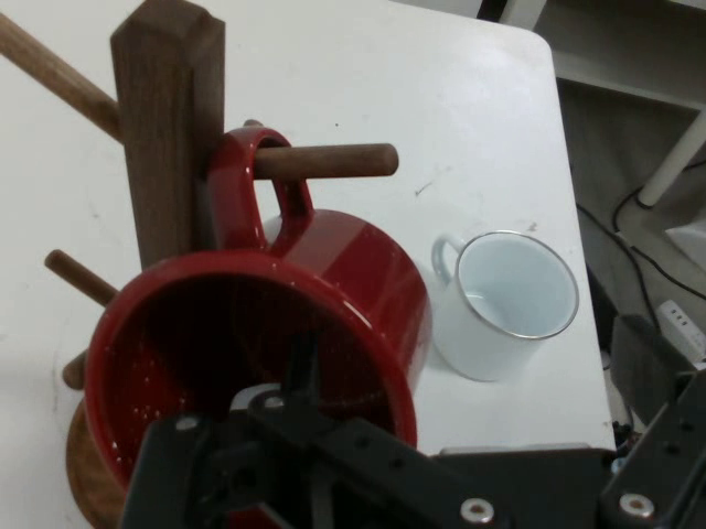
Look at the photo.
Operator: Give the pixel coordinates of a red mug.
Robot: (330, 299)
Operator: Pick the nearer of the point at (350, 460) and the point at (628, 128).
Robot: the point at (350, 460)
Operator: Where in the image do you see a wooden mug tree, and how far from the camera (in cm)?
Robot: (166, 143), 18.8 cm
